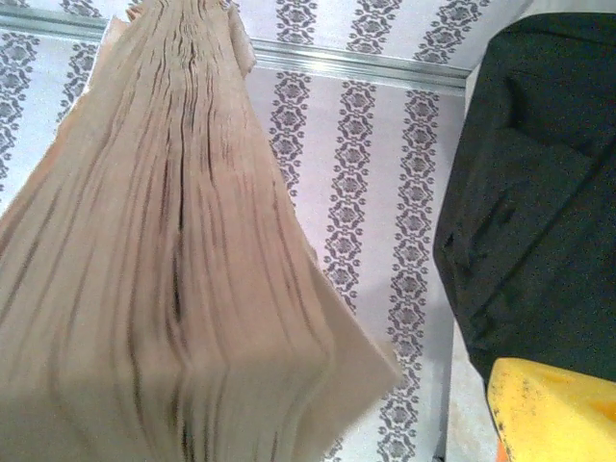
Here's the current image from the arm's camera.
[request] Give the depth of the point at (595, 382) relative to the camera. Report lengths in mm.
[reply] The camera is 74 mm from the point at (595, 382).
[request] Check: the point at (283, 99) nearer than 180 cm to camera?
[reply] Yes.
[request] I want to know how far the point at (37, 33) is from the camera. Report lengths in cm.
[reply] Close to 72.2 cm.
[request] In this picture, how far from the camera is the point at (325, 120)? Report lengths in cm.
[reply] It's roughly 75.6 cm from the lens.
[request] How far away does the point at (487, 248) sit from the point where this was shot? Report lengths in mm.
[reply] Estimated at 376 mm.
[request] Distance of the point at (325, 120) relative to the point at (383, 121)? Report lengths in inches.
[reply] Looks like 4.6 in.
